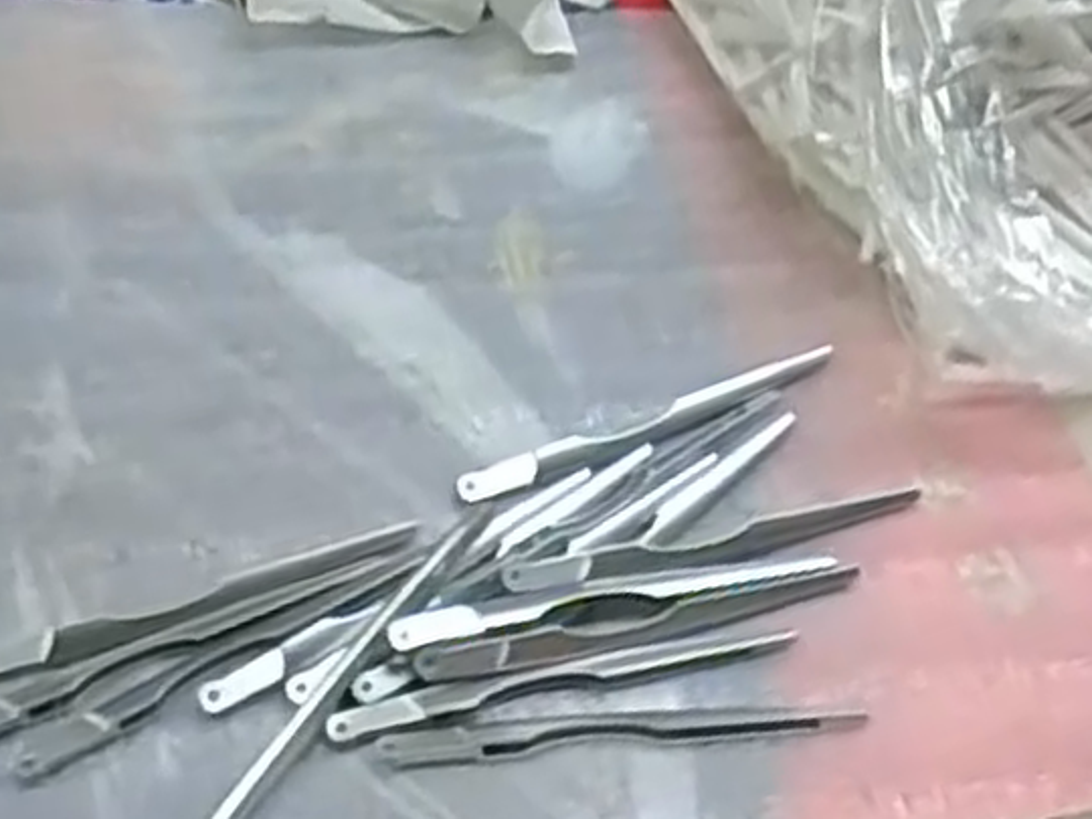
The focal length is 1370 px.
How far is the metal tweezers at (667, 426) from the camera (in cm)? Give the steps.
Edge pixels: (457, 495), (828, 359)
Actual size across the view ≈ 9.7 cm
Apparent size = √((828 − 457)² + (495 − 359)²) = 395 px
Distance = focal length × actual size / apparent size = 1370 × 9.7 / 395 = 33.6 cm
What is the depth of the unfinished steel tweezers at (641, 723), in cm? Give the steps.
Edge pixels: (375, 754), (863, 711)
Actual size across the view ≈ 10.3 cm
Apparent size = √((863 − 375)² + (754 − 711)²) = 490 px
Distance = focal length × actual size / apparent size = 1370 × 10.3 / 490 = 28.8 cm
